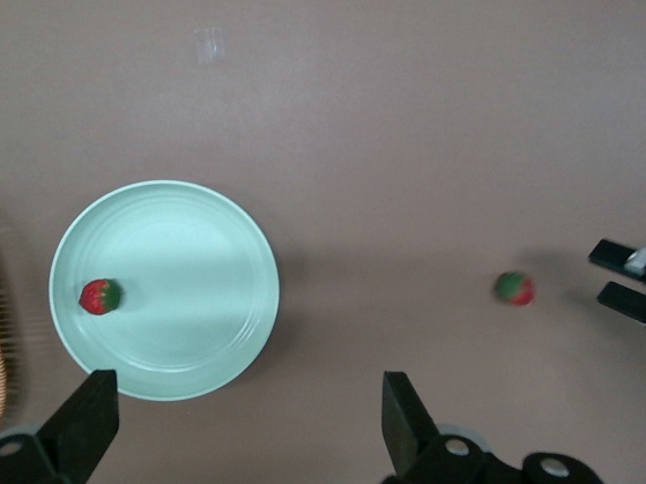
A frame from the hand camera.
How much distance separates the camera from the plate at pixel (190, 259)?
Roughly 41.0 cm from the viewpoint.
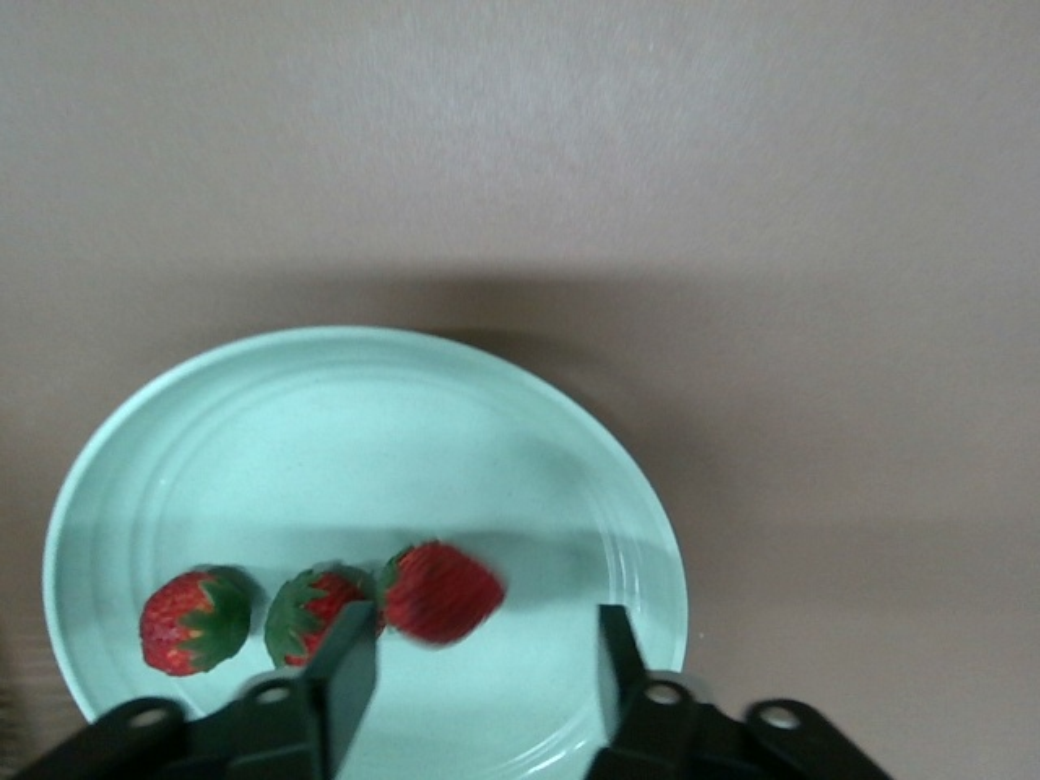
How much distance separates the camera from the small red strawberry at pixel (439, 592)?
Roughly 18.2 cm from the viewpoint.
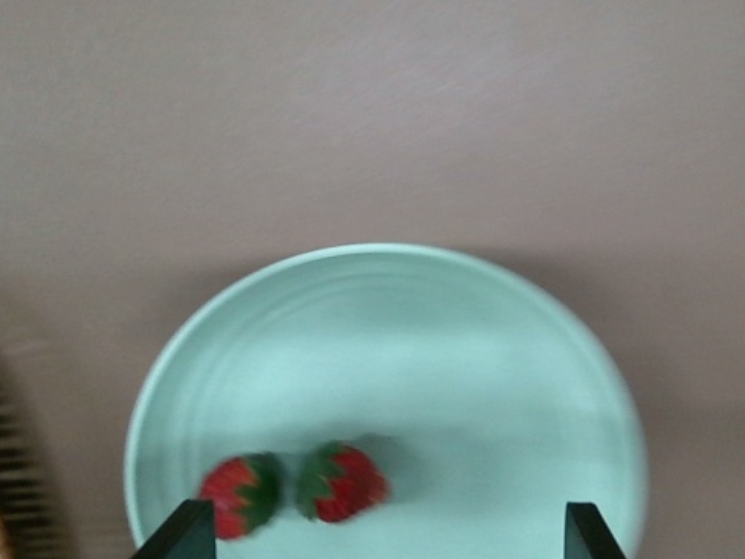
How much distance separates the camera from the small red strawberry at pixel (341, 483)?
Roughly 23.0 cm from the viewpoint.
